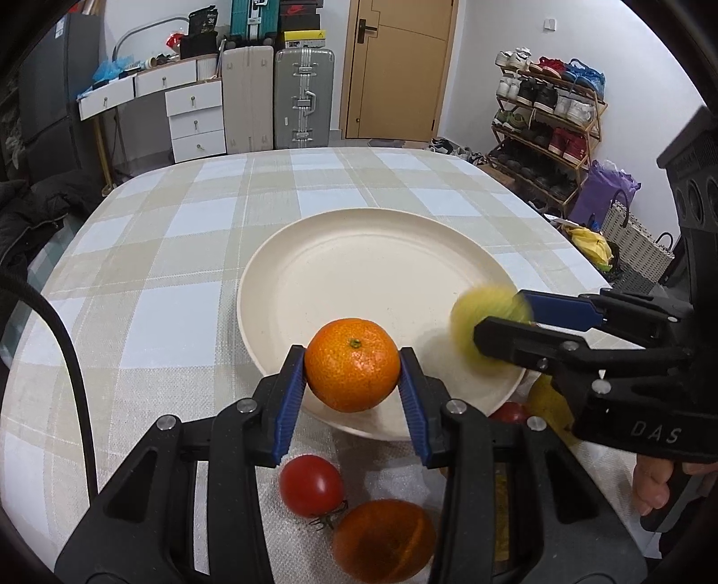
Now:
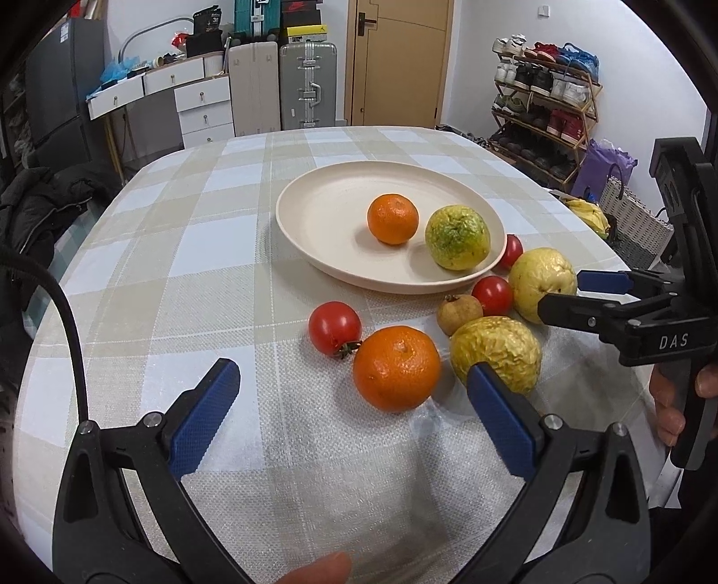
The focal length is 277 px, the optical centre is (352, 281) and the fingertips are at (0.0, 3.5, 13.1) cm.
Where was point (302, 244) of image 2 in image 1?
[267, 342]
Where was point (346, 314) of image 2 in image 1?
[324, 475]
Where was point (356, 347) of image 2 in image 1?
[336, 511]
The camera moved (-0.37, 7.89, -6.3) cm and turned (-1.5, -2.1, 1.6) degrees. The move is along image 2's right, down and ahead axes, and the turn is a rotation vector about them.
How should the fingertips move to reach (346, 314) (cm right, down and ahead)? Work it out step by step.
In image 1: (324, 475)
Lens distortion: too large to triangulate
Depth ≈ 18.3 cm
Right of the camera = (x - centre x) * depth / focal length = (346 - 352) * 18.3 / 277 = -0.4 cm
Down from the camera = (y - centre y) * depth / focal length = (314 - 281) * 18.3 / 277 = 2.2 cm
From the fingertips = (right, down, depth) - fingertips = (-0.4, 2.2, 18.3) - (0.0, 3.5, 13.1) = (-0.4, -1.3, 5.2) cm
Would the fingertips close on that exact spot? no
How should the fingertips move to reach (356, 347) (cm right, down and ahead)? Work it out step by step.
In image 1: (336, 511)
Lens distortion: too large to triangulate
Depth ≈ 18.1 cm
Right of the camera = (x - centre x) * depth / focal length = (356 - 352) * 18.1 / 277 = 0.3 cm
Down from the camera = (y - centre y) * depth / focal length = (347 - 281) * 18.1 / 277 = 4.3 cm
From the fingertips = (right, down, depth) - fingertips = (0.3, 4.3, 18.1) - (0.0, 3.5, 13.1) = (0.3, 0.8, 5.0) cm
Would the fingertips close on that exact spot? no
